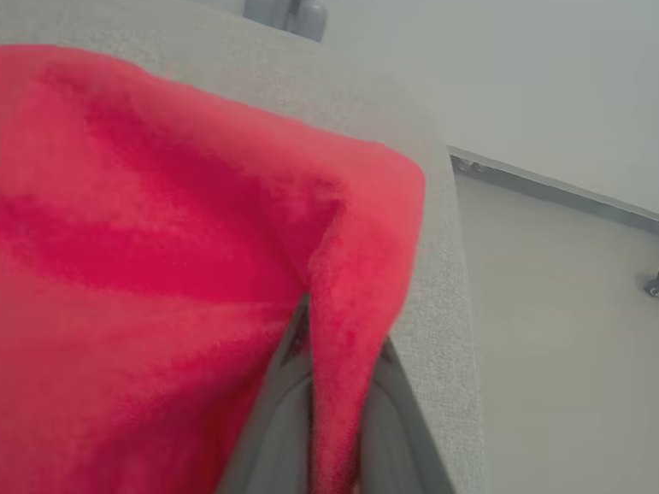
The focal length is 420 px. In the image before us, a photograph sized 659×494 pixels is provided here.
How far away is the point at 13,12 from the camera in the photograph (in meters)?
0.270

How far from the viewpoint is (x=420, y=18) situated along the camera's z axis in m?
0.566

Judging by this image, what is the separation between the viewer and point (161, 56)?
28.5cm

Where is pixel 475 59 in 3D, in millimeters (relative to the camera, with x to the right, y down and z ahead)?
(208, -267, 607)

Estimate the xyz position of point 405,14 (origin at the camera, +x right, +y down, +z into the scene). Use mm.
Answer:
(100, -307, 564)

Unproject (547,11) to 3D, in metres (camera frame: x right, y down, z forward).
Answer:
(0.280, -0.303, 0.545)

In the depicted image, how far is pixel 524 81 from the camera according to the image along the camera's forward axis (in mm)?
631

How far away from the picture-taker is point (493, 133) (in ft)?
2.339

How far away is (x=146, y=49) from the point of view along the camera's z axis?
285 mm

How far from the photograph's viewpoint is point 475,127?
0.706 m

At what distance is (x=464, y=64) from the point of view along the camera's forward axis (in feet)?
2.016

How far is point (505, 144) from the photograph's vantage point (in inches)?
28.87
